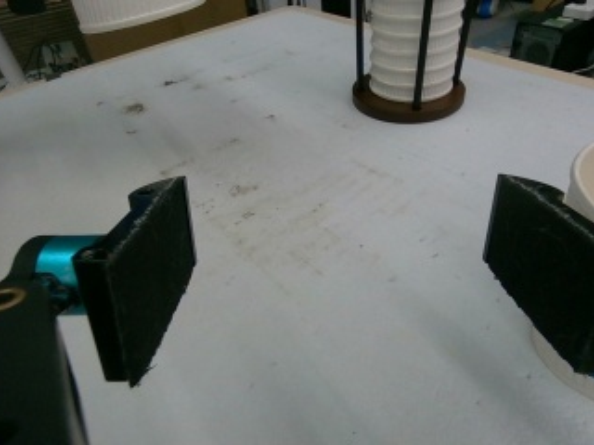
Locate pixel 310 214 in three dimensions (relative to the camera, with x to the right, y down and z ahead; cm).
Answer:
(1.0, -0.6, 27.7)

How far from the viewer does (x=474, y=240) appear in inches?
9.57

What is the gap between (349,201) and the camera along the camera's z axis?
0.283 meters

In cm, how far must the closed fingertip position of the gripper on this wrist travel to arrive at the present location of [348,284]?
12.1

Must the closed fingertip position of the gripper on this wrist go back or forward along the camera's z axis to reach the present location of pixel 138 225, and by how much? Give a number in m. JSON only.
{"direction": "back", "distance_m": 0.030}

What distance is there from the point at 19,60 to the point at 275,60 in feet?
7.459

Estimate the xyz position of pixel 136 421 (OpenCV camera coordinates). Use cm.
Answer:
(-7.2, 9.0, 18.3)

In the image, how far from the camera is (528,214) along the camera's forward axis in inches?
3.60

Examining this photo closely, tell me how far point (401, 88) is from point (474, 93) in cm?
8.8

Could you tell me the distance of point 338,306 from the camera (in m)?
0.218

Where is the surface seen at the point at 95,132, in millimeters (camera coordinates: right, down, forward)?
(-199, -89, 403)

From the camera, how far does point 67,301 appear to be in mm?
75

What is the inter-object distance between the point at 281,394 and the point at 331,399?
0.076 ft

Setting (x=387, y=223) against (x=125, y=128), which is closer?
(x=387, y=223)

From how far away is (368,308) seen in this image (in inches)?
8.46

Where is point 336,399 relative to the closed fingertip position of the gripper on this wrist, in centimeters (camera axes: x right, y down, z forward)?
(0.6, 7.3, 6.8)

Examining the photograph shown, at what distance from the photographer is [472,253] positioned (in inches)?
9.28

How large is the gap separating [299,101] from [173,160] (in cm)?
14.4

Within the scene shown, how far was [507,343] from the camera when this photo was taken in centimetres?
19.1

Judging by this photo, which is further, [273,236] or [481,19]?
[481,19]

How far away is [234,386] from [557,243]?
15.5 centimetres

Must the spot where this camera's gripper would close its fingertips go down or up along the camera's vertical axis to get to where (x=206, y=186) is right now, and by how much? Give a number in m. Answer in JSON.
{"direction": "up", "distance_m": 0.034}

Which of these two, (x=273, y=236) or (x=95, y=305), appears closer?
(x=95, y=305)

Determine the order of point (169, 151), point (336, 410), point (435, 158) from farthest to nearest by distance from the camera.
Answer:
point (169, 151)
point (435, 158)
point (336, 410)

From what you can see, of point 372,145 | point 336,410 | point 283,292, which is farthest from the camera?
point 372,145

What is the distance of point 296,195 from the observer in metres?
0.294

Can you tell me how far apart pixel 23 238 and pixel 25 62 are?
2396 millimetres
